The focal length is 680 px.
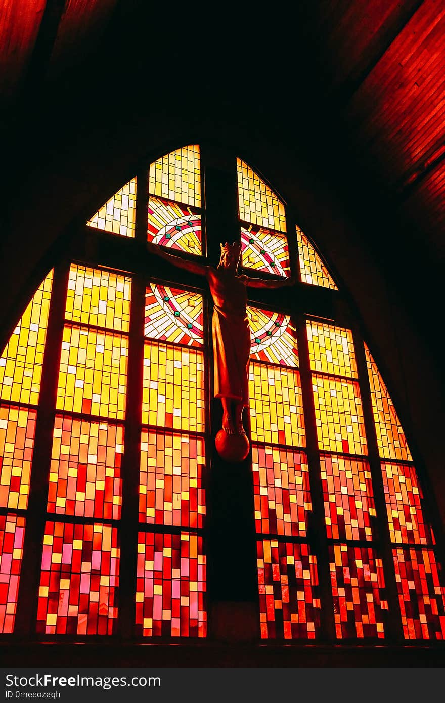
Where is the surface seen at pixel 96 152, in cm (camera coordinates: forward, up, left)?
(662, 192, 122)

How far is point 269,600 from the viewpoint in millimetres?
5371

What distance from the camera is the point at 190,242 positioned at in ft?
22.3

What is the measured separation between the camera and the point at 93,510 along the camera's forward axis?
5.09 meters

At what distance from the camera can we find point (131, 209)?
6625 mm

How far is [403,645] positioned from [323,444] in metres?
1.79

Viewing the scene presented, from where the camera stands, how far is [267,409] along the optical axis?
20.3ft

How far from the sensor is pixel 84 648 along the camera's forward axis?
457 cm

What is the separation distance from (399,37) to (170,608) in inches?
217

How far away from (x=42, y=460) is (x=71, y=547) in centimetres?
66

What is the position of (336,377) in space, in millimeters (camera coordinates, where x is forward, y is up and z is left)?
(6762, -252, -1126)

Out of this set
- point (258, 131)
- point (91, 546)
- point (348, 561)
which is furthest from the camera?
point (258, 131)

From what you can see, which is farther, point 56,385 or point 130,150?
point 130,150

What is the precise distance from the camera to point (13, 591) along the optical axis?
15.1 feet

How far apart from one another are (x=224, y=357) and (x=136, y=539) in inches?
65.9

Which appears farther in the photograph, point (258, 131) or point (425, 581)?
point (258, 131)

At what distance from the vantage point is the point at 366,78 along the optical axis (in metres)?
7.04

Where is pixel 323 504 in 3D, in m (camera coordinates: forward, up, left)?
(5.98, -1.34, -0.88)

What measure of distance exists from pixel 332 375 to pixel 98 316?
2373 millimetres

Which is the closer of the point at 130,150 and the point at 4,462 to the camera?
the point at 4,462

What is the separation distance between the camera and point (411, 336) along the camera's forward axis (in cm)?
735

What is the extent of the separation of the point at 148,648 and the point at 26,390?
2096 mm

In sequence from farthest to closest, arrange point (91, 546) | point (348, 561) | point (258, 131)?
point (258, 131) → point (348, 561) → point (91, 546)
